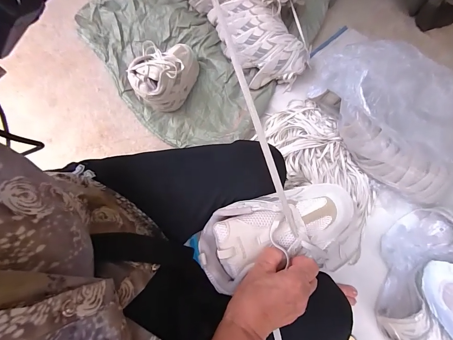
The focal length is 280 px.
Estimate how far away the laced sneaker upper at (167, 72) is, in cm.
84.6
